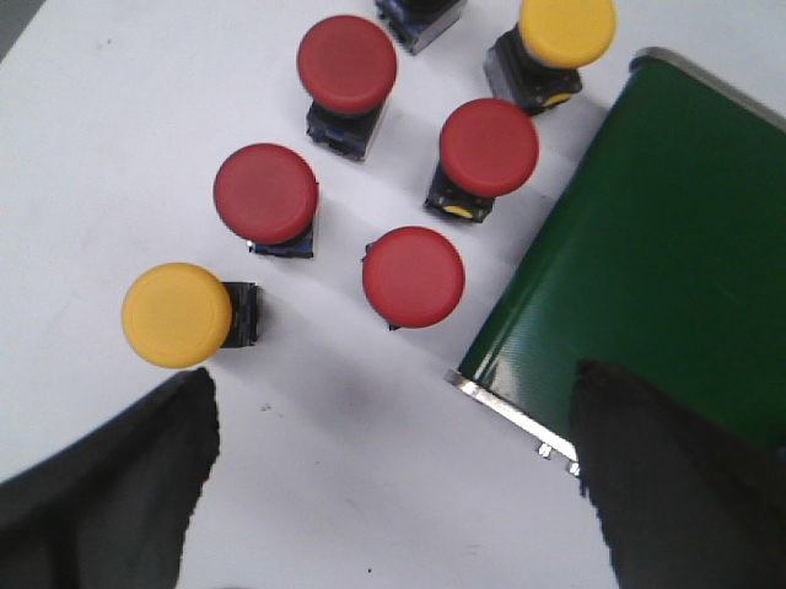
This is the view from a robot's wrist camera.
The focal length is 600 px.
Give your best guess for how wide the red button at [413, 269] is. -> Something like 1.5 inches.
